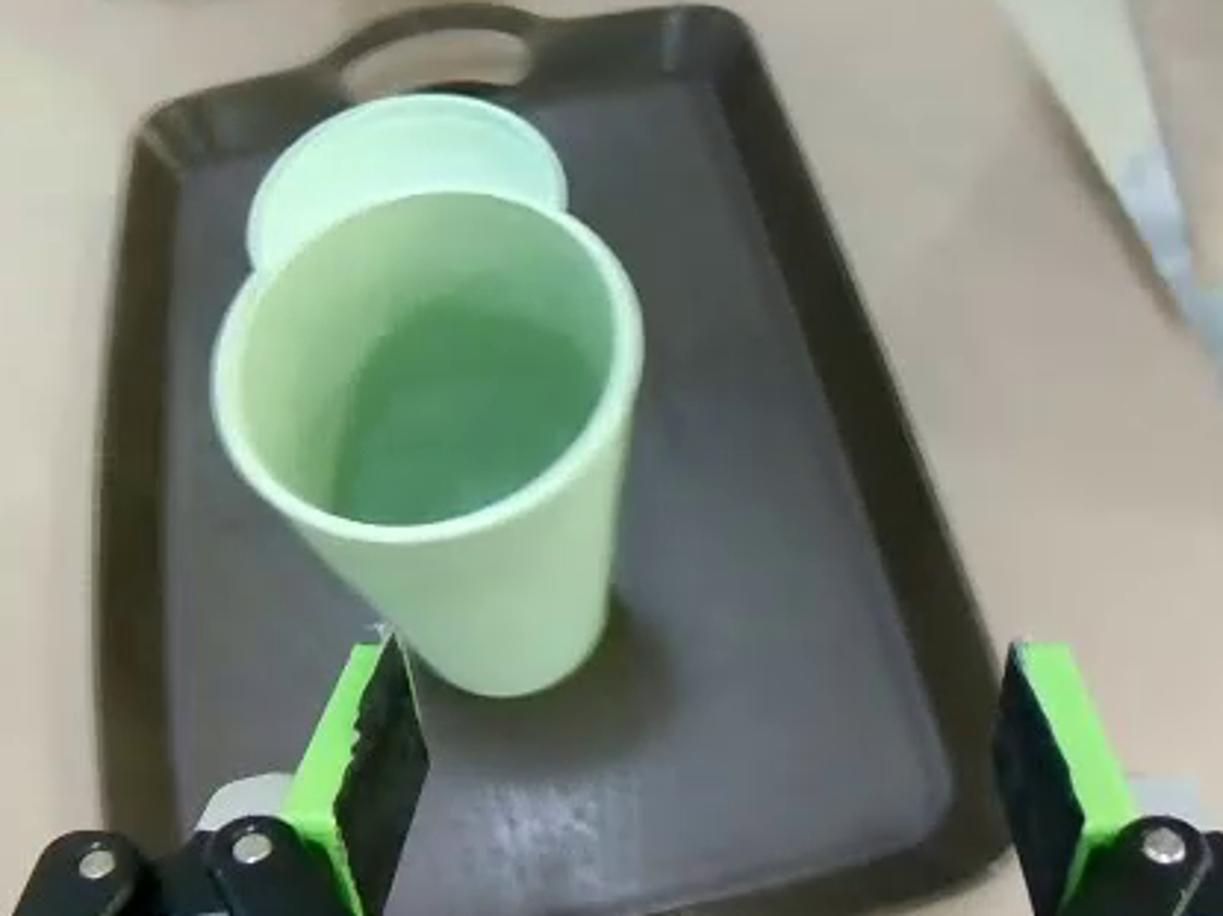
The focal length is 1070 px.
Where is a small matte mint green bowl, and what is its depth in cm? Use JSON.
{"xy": [428, 142], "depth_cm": 39.5}
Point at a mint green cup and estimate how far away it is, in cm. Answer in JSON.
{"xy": [422, 387], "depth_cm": 28.9}
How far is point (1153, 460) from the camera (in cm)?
38.2
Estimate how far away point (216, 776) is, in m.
0.310
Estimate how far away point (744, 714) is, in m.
0.330
